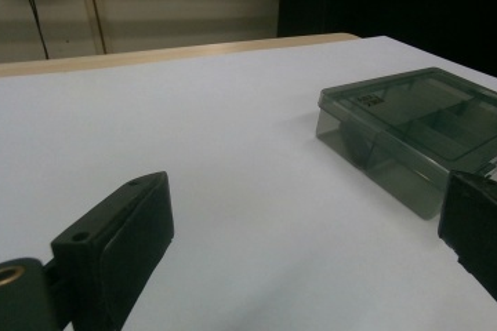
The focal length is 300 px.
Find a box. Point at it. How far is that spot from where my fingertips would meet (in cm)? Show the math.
Where the fingertips would meet: at (300, 185), depth: about 11.4 cm
Box: at (416, 124), depth: about 24.0 cm
Forward = object depth - fingertip depth = 24.0 - 11.4 = 12.6 cm
Right of the fingertips: about 10.4 cm
Down from the fingertips: about -4.0 cm
Straight-line distance = sqrt(forward^2 + right^2 + down^2) = sqrt(12.6^2 + 10.4^2 + (-4.0)^2) = 16.8 cm
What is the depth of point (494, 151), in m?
0.221
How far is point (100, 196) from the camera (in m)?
0.194
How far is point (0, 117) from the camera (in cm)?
24.6
